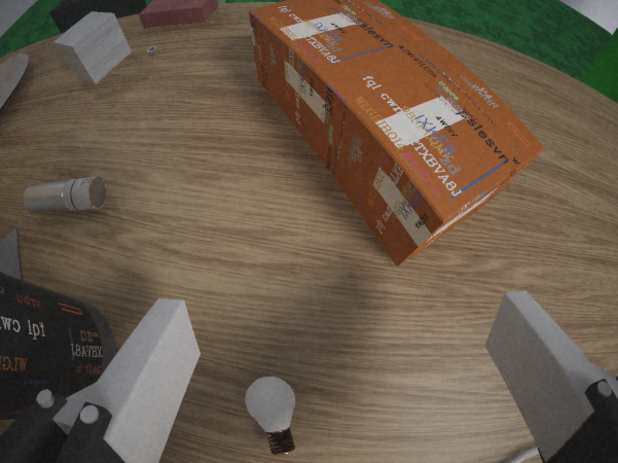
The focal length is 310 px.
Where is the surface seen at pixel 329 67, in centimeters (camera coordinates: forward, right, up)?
(13.1, 1.0, 7.8)

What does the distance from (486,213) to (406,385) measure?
0.381 feet

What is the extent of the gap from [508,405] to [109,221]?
0.27m

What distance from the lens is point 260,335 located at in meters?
0.15

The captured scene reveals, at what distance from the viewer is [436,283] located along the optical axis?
0.517ft

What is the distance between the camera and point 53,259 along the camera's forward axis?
0.516ft

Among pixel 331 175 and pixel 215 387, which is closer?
pixel 215 387

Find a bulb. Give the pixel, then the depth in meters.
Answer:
(273, 412), 0.114 meters

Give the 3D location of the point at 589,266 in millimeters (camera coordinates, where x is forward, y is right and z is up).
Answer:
(161, 210, -25)

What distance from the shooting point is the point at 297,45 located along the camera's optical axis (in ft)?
0.45

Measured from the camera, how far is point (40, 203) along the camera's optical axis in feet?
0.50

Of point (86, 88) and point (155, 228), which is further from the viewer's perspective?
point (86, 88)

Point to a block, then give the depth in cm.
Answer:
(179, 9), 23.2 cm

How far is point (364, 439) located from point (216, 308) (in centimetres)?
10.2

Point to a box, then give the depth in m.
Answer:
(389,114), 0.121 m

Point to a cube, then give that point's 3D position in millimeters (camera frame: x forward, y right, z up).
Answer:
(94, 45), at (192, -191, 167)

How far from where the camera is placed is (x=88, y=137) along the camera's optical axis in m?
0.19

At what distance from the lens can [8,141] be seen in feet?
0.65

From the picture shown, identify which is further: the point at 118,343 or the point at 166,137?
the point at 166,137

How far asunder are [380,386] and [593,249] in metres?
0.20

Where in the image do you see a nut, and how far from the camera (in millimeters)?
(152, 50), 225 millimeters

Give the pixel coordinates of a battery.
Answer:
(66, 196)

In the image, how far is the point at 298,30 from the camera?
5.67 inches
